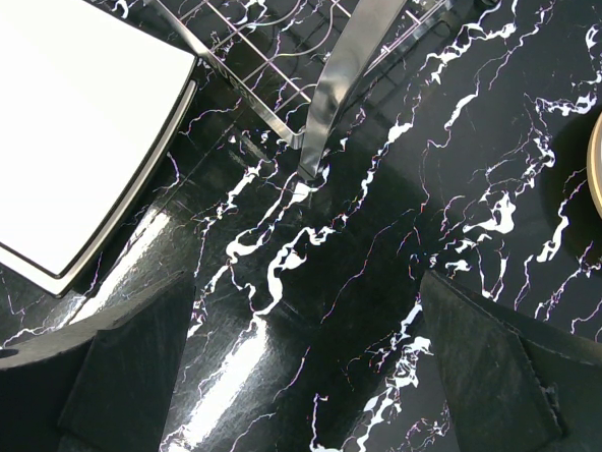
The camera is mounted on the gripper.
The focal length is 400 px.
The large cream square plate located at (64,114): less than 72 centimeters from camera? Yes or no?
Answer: yes
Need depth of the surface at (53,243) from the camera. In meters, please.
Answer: 0.317 meters, roughly.
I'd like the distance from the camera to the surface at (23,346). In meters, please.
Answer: Roughly 0.080 meters.
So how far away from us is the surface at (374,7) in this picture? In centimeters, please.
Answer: I'd say 18.3 centimeters.
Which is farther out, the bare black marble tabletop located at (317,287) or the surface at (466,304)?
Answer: The bare black marble tabletop located at (317,287) is further away.
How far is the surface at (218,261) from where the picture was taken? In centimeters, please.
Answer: It's roughly 35.0 centimeters from the lens.
